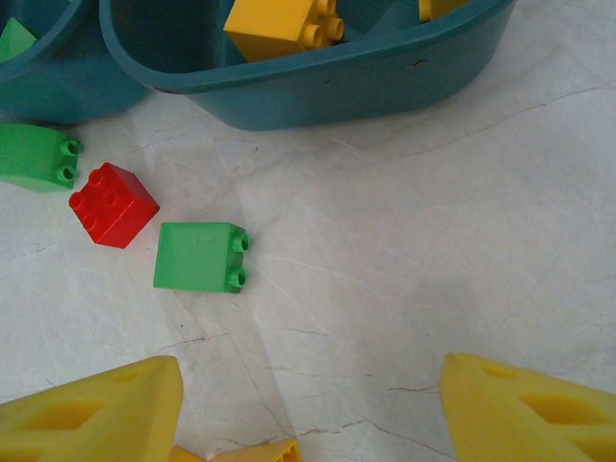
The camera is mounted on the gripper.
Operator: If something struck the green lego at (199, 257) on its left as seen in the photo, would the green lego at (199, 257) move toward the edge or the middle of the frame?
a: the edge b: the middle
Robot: b
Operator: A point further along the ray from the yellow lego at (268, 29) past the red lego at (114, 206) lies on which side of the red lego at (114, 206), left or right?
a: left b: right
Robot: a
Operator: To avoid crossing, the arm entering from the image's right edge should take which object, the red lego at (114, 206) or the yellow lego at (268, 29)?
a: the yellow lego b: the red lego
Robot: a
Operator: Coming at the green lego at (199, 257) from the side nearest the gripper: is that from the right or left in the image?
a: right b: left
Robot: a
